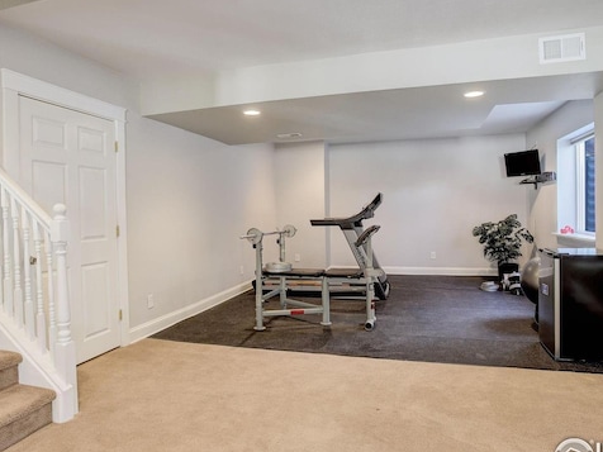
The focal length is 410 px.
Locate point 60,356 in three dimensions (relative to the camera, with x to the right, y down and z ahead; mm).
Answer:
(-1321, 716, 2235)

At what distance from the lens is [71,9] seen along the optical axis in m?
2.39

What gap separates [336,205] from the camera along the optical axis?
7.57 meters

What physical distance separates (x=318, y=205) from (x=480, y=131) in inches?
113

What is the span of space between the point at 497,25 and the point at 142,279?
346 centimetres

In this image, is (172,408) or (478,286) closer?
(172,408)

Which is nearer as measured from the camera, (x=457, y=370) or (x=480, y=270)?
(x=457, y=370)

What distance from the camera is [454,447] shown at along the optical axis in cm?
190

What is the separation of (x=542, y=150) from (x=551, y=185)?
2.01 ft

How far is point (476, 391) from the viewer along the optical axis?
2502mm

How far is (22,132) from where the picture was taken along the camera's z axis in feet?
8.80

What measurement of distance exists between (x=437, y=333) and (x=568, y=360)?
1.05m

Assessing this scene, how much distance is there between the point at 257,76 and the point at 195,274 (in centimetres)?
233

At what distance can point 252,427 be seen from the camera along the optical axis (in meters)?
2.13

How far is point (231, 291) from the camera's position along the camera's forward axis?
5459mm

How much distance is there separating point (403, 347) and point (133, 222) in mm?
2588

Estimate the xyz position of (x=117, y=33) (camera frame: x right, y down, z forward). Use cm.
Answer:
(-121, -126, 271)

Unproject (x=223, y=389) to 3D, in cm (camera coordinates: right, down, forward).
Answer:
(-50, 105, 262)

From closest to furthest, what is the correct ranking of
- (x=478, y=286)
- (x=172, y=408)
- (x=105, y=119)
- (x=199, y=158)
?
(x=172, y=408), (x=105, y=119), (x=199, y=158), (x=478, y=286)

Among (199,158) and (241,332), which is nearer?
(241,332)

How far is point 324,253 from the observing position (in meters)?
6.89

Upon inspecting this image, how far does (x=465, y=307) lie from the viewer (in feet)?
15.7

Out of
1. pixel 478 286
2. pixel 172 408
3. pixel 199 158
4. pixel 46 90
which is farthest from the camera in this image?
pixel 478 286
